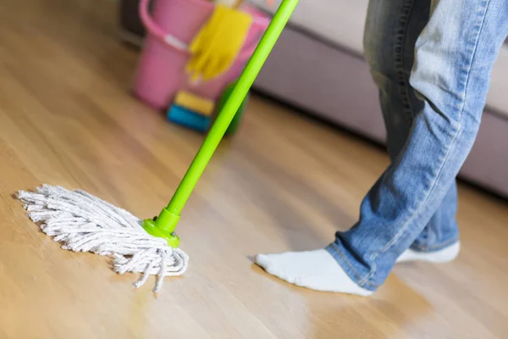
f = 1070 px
Which is farther from the spot the photo was taken from, the yellow rubber glove at (218, 42) or the jeans hem at (349, 268)?
[1] the yellow rubber glove
[2] the jeans hem
[1] the yellow rubber glove
How big is the yellow sponge at (195, 103) along its longest side?
[1] 0.2 m
[2] 0.5 m
[3] 0.1 m
[4] 1.0 m
[3] 0.1 m
need distance the white sock at (311, 271) to the yellow rubber glove at (218, 42)
[1] 0.6 m
[2] 0.8 m
[3] 0.4 m
[4] 0.3 m
[2] 0.8 m
